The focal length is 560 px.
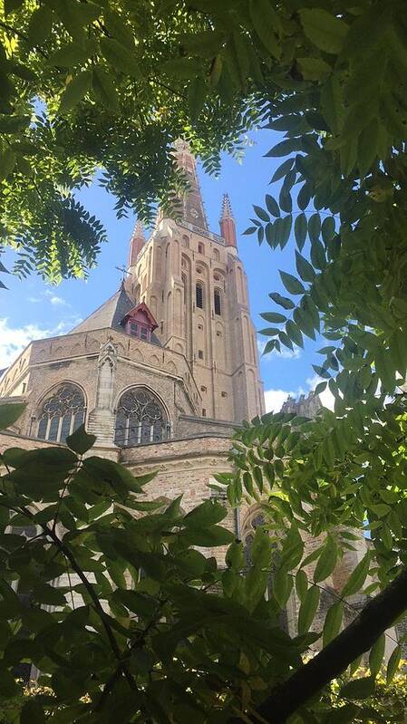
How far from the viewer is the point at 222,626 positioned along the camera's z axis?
57.2 inches

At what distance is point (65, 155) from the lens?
596 centimetres

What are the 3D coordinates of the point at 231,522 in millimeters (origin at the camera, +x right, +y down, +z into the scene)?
(837, 4779, 16797)

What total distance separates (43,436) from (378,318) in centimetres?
2314

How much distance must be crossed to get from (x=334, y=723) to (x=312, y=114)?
204 centimetres

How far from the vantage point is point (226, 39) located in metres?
1.74

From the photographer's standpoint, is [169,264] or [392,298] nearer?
[392,298]

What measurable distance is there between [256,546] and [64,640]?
0.76 metres

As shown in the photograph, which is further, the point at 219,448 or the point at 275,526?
the point at 219,448

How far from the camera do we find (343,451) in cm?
304

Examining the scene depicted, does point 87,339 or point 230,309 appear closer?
point 87,339

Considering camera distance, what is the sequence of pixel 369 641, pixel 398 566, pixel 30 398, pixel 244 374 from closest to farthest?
pixel 369 641 → pixel 398 566 → pixel 30 398 → pixel 244 374

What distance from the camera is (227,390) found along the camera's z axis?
45.4 m

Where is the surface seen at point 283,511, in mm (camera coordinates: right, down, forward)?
(473, 887, 3344)

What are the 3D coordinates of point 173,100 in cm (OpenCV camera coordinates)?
(-33, -287, 617)

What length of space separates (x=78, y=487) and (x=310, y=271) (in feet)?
5.12

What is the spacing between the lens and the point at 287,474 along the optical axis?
3.57m

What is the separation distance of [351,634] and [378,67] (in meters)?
1.42

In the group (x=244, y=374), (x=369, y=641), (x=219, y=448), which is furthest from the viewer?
(x=244, y=374)

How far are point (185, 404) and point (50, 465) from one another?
26.6 meters

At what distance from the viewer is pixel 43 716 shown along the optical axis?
1432 millimetres

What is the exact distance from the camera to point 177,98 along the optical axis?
611 centimetres

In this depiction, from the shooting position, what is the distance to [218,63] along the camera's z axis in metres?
1.82
